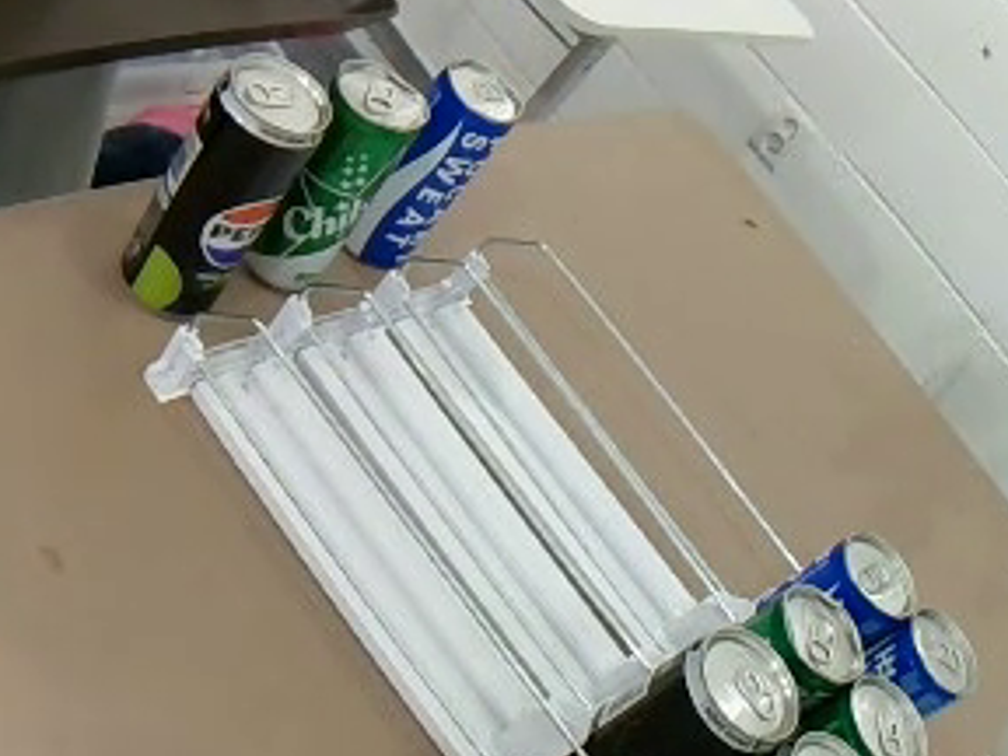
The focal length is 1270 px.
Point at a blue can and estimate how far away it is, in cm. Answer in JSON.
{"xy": [925, 656], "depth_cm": 63.4}
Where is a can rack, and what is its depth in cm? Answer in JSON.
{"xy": [505, 582], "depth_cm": 66.0}
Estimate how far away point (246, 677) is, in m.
0.534
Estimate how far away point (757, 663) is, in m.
0.529
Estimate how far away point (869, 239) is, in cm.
212.0
